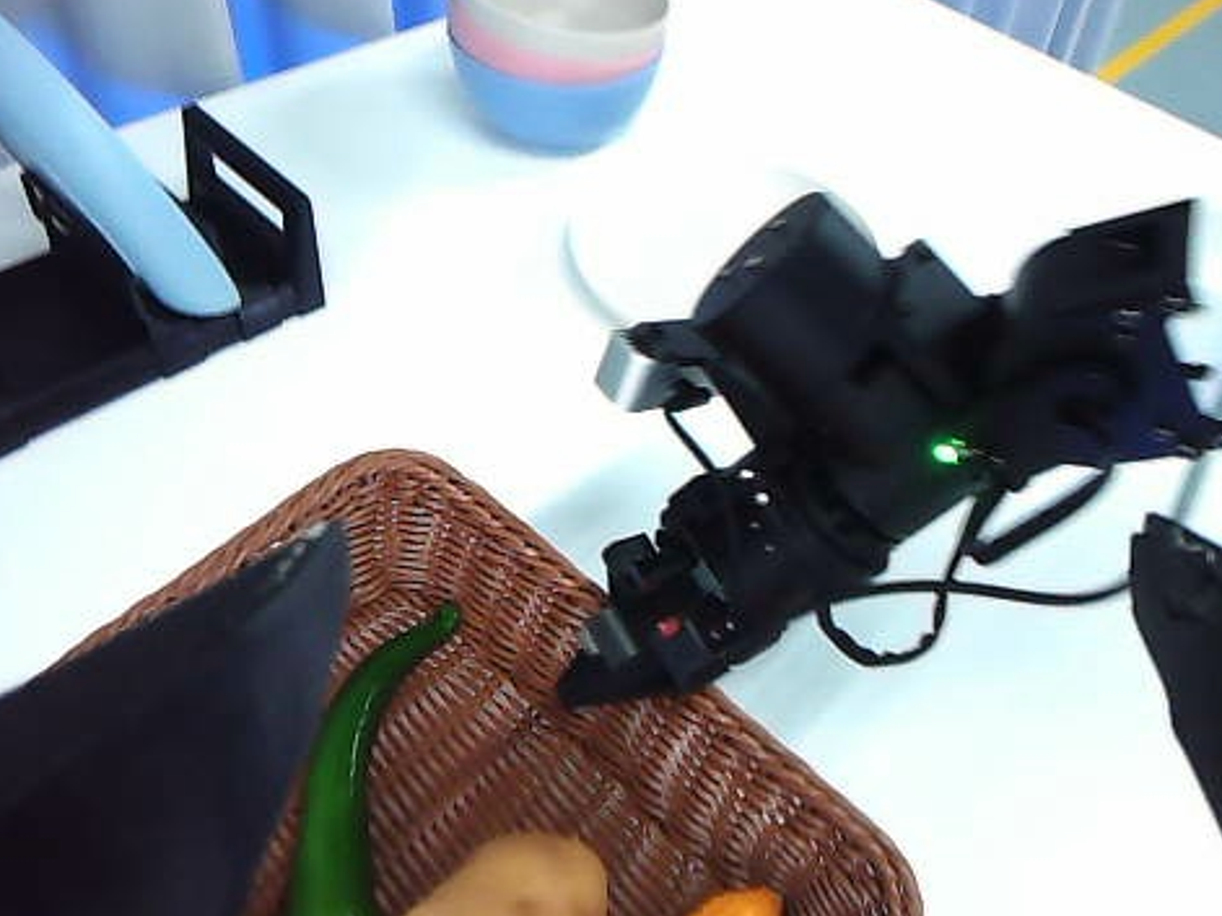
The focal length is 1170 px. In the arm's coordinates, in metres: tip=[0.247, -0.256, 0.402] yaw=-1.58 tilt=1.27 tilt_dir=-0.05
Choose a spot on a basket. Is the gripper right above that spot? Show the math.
Basket: at (673, 761)
Going straight down, the gripper lands: below the image
Offset right in the image ≈ 0.013 m
Offset up in the image ≈ 0.174 m
Image right, in the arm's axes = (cos(yaw), sin(yaw)) = (cos(-1.58), sin(-1.58)) = (-0.009, -1.000)
Image up, in the arm's axes = (-sin(yaw), cos(yaw)) = (1.000, -0.009)
Move = offset right × image right + offset up × image up = 0.013 × (-0.009, -1.000) + 0.174 × (1.000, -0.009) = (0.174, -0.015) m
Target = tip + move = (0.247, -0.256) + (0.174, -0.015) = (0.421, -0.271) m
Distance to move = √(0.174² + (-0.015)²) = 0.175 m
Lined up (within 0.02 m)? 0.175 ≥ 0.02, so no
